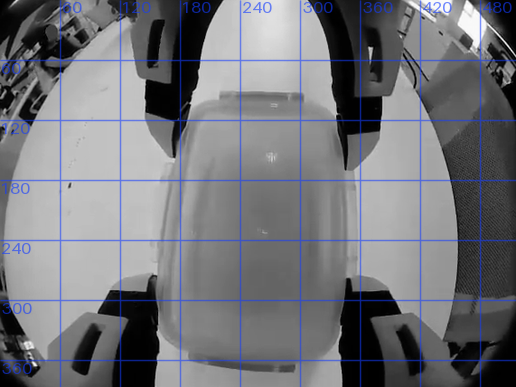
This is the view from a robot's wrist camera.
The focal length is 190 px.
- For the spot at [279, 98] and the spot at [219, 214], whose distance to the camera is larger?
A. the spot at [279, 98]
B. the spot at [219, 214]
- A.
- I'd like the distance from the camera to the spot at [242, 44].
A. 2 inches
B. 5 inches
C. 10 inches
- C.
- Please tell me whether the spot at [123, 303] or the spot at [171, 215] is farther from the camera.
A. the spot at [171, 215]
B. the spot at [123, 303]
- A.
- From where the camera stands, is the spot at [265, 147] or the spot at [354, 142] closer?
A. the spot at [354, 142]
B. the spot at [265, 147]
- A.
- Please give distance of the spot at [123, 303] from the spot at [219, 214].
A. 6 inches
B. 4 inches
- B.
